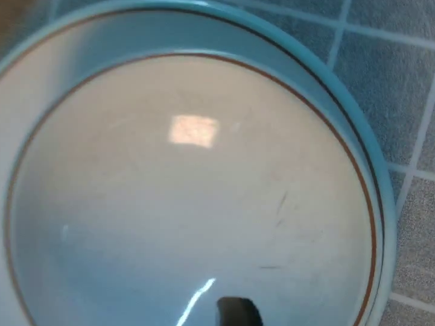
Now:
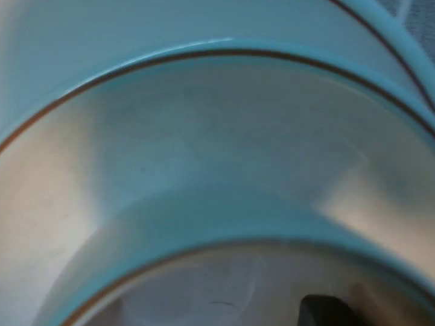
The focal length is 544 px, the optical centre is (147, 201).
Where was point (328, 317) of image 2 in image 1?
on the gripper
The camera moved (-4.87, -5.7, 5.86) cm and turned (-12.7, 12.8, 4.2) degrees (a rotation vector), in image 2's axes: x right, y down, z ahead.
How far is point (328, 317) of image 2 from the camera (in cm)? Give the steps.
Match in image 1: it moves with the camera, so can't triangulate
Estimated depth ~ 10.4 cm
